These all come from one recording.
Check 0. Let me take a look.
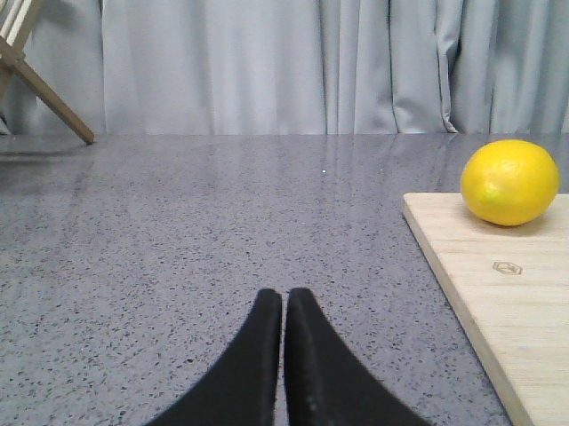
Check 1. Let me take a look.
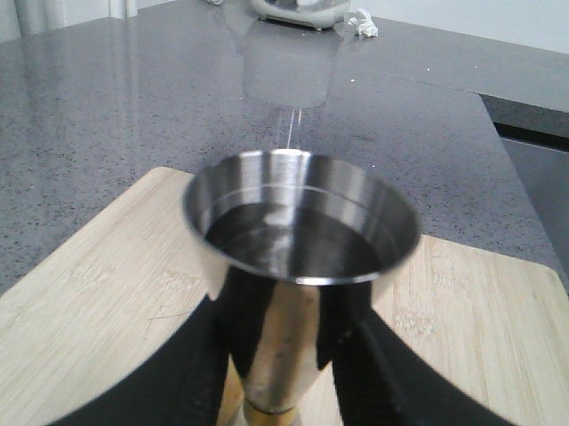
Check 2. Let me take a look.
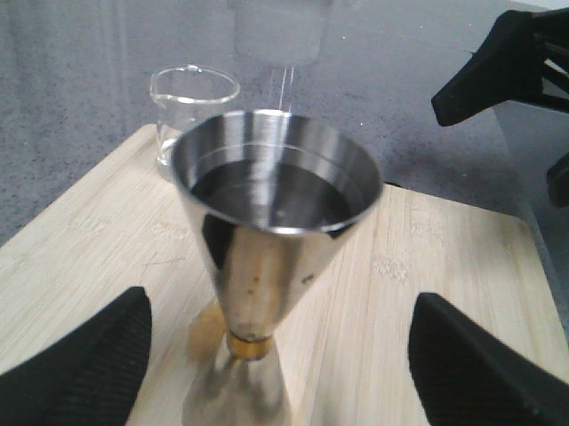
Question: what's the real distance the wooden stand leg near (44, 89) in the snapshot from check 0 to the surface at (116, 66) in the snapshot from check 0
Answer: About 15.5 centimeters.

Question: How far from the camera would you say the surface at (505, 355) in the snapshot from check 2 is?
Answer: 8.5 centimeters, roughly.

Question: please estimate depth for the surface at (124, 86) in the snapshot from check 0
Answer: Approximately 70.0 centimeters.

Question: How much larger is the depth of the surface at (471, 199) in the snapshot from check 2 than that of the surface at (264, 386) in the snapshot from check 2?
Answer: Looks like 18.8 centimeters.

